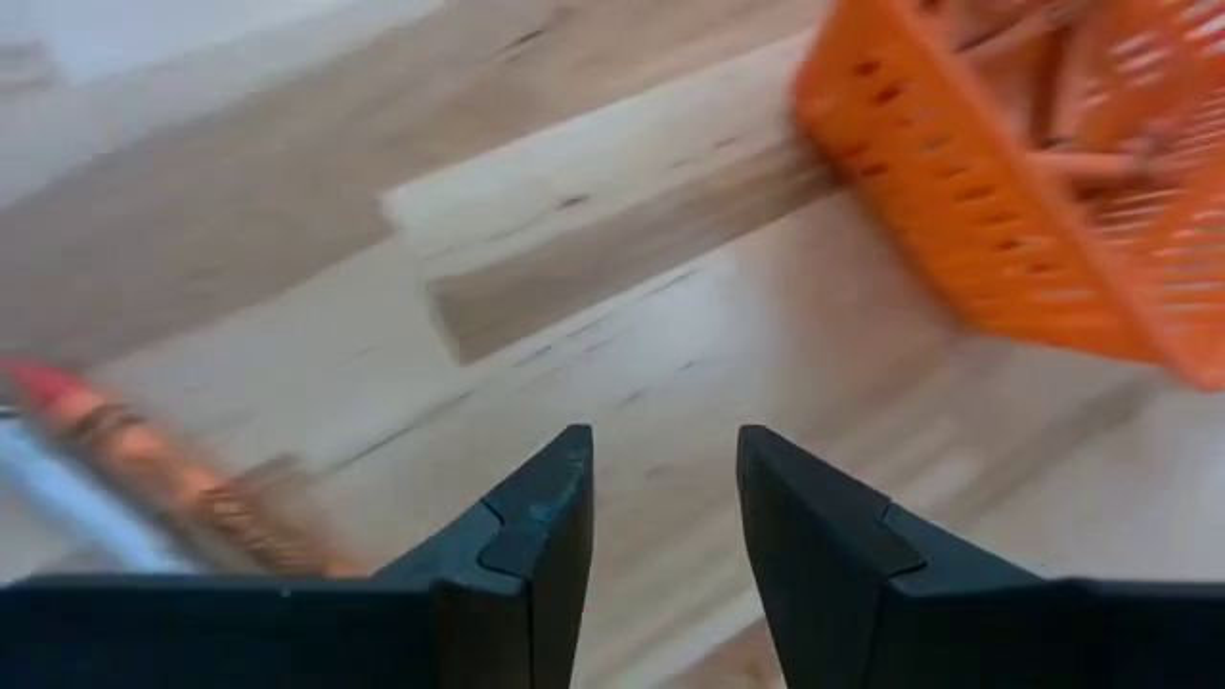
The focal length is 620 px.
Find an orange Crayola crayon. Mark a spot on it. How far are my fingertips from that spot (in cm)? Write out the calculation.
Where the fingertips would meet: at (674, 458), depth: about 11.0 cm
Orange Crayola crayon: at (219, 519), depth: about 12.7 cm
Ahead = object depth - fingertip depth = 12.7 - 11.0 = 1.7 cm
Right of the fingertips: about -9.3 cm
Down from the fingertips: about 1.6 cm
Straight-line distance = sqrt(ahead^2 + right^2 + down^2) = sqrt(1.7^2 + (-9.3)^2 + 1.6^2) = 9.6 cm
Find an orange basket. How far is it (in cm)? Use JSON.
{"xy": [1082, 270], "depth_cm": 12.2}
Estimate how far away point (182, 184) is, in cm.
13.1
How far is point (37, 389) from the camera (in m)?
0.122
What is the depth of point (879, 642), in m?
0.061
